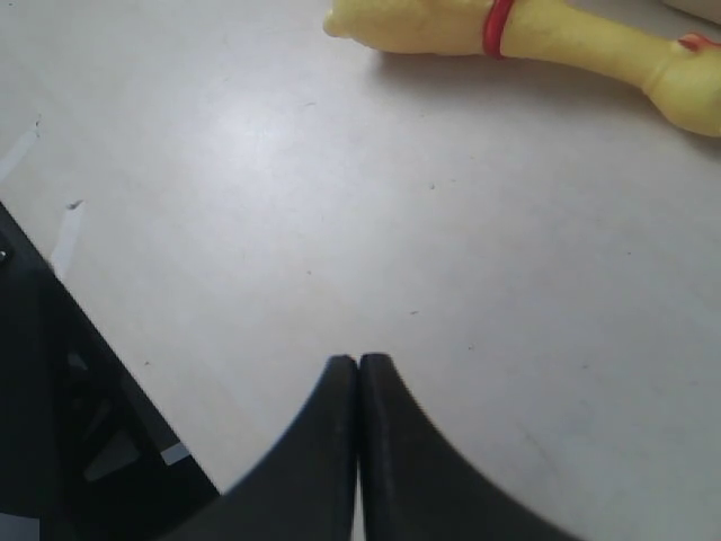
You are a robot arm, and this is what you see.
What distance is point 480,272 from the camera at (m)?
0.336 m.
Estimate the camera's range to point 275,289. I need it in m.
0.380 m.
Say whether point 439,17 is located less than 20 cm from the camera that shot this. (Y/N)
N.
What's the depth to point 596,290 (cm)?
31.1 cm.
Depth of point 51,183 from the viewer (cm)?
48.5 cm.
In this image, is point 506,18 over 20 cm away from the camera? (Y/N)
Y.
